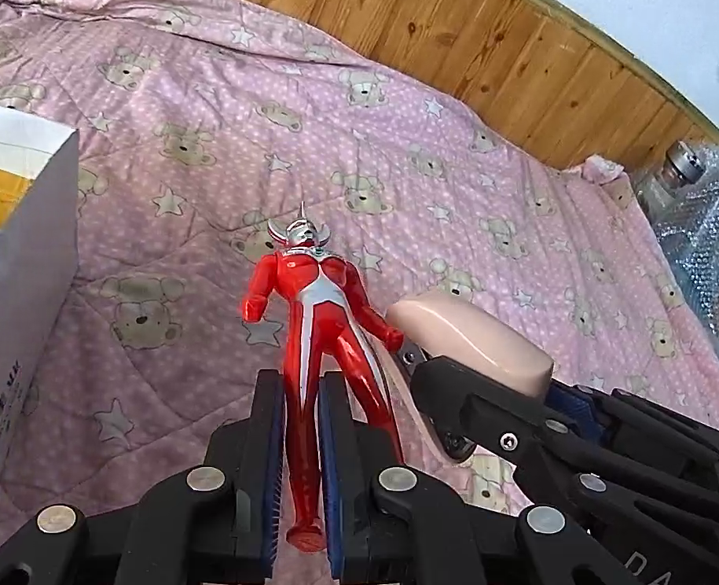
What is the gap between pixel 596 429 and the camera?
0.476 ft

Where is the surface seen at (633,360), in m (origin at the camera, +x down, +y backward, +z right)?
(0.085, -0.510, 0.331)

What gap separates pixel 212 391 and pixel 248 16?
457 mm

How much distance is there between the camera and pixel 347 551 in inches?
2.74

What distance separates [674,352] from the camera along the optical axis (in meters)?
0.549

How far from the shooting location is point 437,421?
0.148 m

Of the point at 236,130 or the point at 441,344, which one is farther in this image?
the point at 236,130

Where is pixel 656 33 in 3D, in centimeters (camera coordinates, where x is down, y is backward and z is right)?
(-36.5, -53.9, 45.6)

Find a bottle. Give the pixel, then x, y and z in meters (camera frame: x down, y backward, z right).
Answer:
(683, 163), at (-0.181, -0.593, 0.498)

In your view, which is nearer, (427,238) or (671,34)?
(427,238)

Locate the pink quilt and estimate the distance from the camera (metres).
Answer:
[221, 136], 0.439 metres

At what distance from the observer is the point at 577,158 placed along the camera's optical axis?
2.352 ft

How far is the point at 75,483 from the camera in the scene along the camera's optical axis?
0.218m

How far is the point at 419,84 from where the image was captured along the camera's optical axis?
0.594m

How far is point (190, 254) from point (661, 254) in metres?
0.657

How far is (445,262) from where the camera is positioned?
1.514ft

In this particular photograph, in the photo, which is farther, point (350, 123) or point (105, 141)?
point (350, 123)

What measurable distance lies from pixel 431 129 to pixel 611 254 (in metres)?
0.313

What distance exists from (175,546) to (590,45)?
720mm
